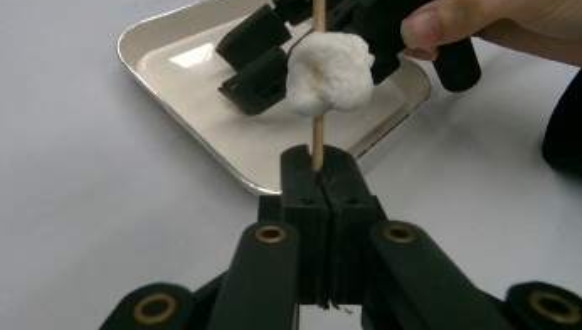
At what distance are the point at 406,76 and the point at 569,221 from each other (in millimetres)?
123

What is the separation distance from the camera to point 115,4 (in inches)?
9.84

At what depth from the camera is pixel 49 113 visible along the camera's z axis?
0.600 feet

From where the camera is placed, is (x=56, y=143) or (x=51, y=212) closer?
(x=51, y=212)

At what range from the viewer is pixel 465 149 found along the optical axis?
8.91 inches

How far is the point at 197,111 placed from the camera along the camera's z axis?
20.0 cm

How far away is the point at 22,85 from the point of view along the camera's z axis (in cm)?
19.1

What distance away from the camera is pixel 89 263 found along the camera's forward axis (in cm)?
14.3

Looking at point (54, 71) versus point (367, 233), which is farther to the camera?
point (54, 71)

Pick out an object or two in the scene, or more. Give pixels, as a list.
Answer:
- thin wooden skewer (318, 132)

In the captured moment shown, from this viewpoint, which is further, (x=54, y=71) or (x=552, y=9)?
(x=54, y=71)

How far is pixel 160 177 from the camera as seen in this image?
17.3cm

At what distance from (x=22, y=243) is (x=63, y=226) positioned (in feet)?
0.05

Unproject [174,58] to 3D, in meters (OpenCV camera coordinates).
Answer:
(-0.073, -0.067, 0.224)

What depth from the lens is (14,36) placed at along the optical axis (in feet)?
0.70

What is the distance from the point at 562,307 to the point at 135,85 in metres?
0.21

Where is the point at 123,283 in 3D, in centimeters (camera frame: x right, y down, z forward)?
(-6.6, 4.6, 14.1)

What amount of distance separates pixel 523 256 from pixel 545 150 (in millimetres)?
85
